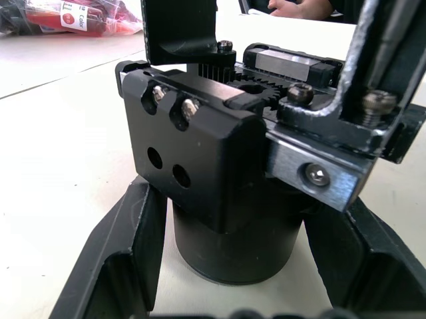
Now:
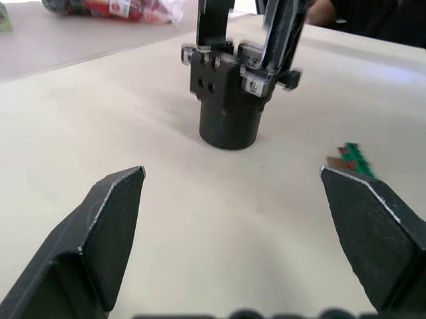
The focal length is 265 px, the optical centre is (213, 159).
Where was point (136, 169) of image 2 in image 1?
on the gripper
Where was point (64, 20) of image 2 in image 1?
[6, 42]
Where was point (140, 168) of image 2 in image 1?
on the gripper
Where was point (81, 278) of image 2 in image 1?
on the gripper
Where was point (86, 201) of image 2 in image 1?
on the gripper
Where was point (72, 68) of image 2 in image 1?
out of view
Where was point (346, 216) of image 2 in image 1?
on the gripper
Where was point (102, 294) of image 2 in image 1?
on the gripper
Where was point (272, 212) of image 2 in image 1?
out of view
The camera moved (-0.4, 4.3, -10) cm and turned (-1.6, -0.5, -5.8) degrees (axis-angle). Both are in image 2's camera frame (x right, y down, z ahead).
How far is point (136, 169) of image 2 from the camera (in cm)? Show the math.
Same point in image 1: it moves with the camera, so can't triangulate
Depth ≈ 9.3 cm
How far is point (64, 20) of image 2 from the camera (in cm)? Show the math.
Same point in image 1: (6, 42)
Lens distortion: small
Corrected for the turn = (6, 42) rotated by (1.6, 0.5, 5.8) degrees = (20, 13)
Shift in x = 20 − 64 = -44 px
Pixels from centre = 20 − 213 = -193 px
Depth = (focal length × move right − pixels from centre × move ahead) / shift = (265 × (-0.4) − (-193) × (-10)) / (-44) = (-106 − 1930) / (-44) = -2036 / (-44) = 46.3 cm
